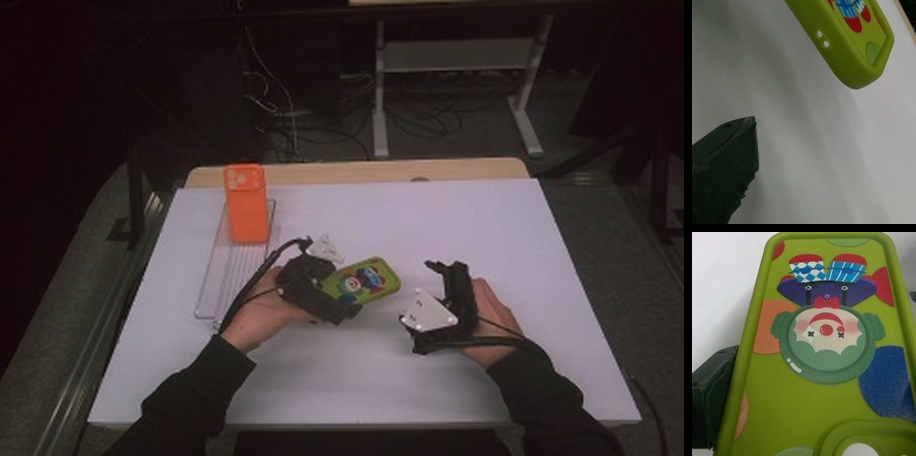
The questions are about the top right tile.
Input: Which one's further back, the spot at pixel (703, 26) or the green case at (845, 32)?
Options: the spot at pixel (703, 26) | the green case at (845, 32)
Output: the spot at pixel (703, 26)
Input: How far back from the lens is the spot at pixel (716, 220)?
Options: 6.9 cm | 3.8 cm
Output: 6.9 cm
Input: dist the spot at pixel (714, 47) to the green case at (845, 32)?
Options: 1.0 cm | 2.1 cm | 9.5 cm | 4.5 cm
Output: 9.5 cm
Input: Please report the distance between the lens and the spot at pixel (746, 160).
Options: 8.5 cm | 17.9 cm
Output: 8.5 cm
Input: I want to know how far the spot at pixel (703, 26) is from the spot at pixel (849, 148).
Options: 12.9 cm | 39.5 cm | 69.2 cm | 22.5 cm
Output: 12.9 cm
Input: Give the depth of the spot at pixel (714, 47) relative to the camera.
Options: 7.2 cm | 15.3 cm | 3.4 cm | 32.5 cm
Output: 15.3 cm
